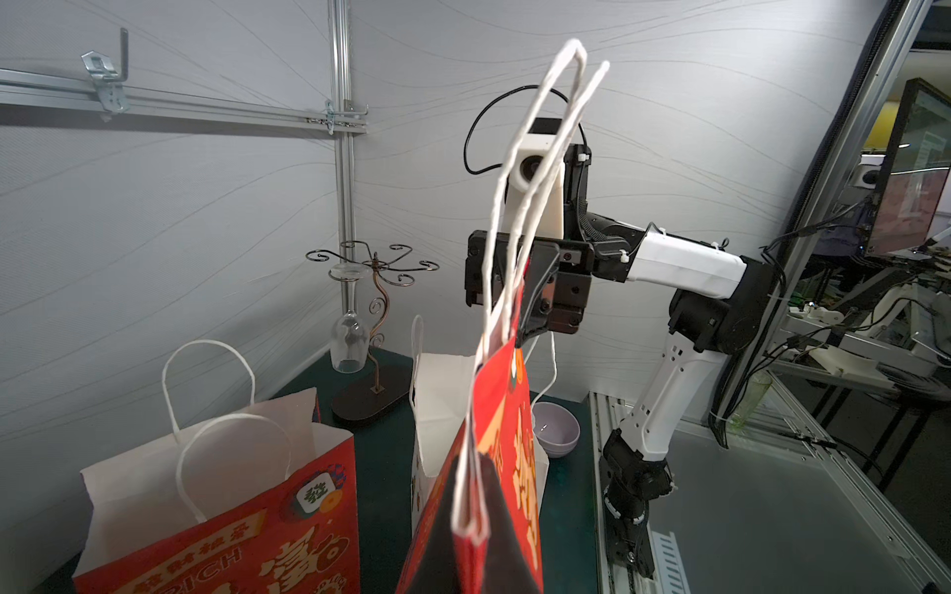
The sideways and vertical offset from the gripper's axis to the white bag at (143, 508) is 27 centimeters to the left and 19 centimeters down.
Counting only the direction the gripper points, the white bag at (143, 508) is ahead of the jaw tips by 11 centimeters.
